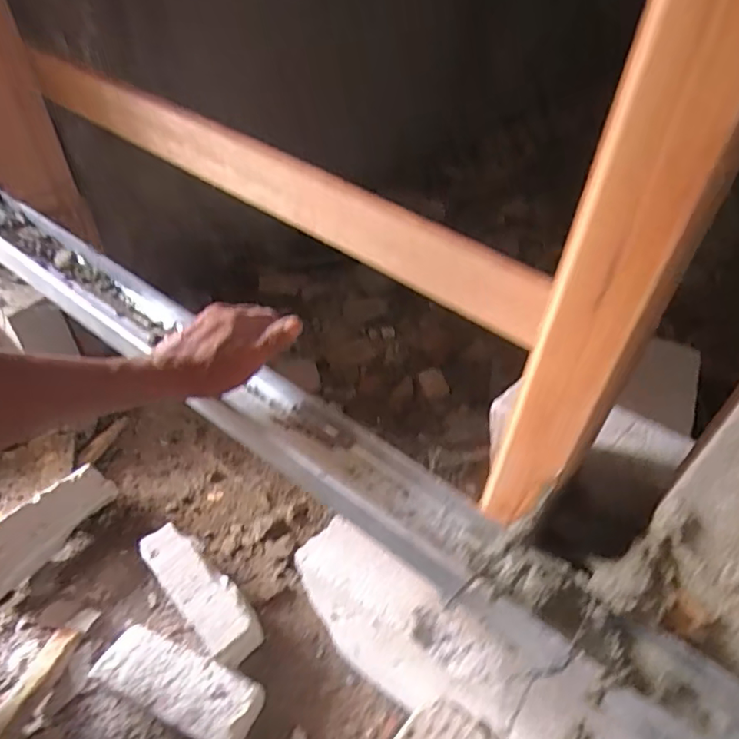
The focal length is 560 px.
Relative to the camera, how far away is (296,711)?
649 millimetres

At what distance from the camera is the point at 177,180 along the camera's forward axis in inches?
39.00

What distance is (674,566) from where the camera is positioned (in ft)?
1.236

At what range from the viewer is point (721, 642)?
0.376m

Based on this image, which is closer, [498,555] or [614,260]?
[614,260]

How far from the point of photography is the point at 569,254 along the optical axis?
12.13 inches

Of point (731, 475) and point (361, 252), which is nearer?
point (731, 475)

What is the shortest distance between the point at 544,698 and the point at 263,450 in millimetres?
330

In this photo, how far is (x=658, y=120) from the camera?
24.2 centimetres

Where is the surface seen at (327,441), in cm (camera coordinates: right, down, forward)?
(-3.9, 7.2, 54.8)

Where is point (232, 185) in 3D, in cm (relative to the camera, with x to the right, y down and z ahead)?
(-14.1, -19.1, 62.3)

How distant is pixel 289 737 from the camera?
0.630 m

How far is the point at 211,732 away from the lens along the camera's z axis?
0.592 m

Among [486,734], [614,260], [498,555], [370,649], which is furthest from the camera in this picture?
[370,649]

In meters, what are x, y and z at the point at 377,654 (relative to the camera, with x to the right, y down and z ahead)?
(0.011, 0.330, 0.626)

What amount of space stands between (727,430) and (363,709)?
1.797ft

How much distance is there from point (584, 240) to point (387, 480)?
30.1 centimetres

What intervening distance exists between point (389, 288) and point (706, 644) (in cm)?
91.3

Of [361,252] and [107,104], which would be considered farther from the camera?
[107,104]

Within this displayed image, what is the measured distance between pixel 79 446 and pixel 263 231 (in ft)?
1.641

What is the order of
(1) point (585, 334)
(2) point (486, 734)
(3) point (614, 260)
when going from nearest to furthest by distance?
1. (3) point (614, 260)
2. (1) point (585, 334)
3. (2) point (486, 734)

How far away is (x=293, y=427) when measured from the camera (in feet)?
1.824

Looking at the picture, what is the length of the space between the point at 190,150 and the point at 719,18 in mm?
538
